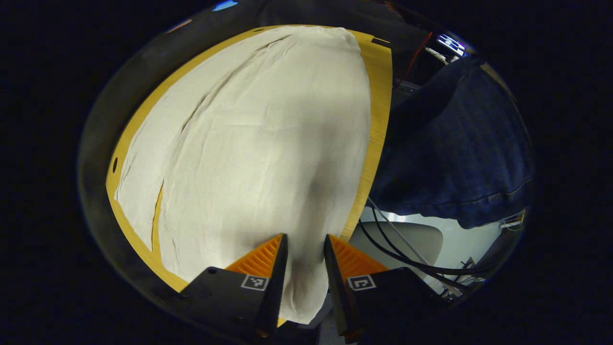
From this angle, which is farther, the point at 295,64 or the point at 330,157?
the point at 295,64

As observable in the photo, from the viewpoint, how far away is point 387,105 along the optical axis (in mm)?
176

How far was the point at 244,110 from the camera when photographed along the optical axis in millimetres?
182

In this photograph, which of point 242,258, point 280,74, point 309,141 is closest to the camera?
point 242,258

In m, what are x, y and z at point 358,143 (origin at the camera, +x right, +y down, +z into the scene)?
(0.060, -0.043, 0.165)

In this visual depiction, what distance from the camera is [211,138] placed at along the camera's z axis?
17.2cm

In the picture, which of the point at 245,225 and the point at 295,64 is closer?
the point at 245,225

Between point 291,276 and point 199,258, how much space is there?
0.124 m

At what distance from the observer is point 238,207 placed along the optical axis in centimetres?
15.3

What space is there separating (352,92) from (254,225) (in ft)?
0.778

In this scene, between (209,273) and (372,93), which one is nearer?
(209,273)

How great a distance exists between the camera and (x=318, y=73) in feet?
0.655

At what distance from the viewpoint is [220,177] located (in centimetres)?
16.1

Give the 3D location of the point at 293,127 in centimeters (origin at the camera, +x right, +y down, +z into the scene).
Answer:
(-1.5, -6.6, 17.5)

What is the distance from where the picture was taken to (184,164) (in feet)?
0.535

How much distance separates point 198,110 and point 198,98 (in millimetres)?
31

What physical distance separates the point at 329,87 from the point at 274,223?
0.219 m

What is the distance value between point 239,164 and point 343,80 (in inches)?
8.25

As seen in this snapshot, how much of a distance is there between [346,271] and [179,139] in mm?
275

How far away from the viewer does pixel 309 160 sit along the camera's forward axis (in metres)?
0.164

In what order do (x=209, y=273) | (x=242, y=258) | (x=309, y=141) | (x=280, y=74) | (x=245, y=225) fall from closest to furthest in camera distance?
(x=209, y=273), (x=242, y=258), (x=245, y=225), (x=309, y=141), (x=280, y=74)

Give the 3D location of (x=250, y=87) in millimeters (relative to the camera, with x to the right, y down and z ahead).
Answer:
(-88, -158, 192)

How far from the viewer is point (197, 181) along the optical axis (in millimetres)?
159
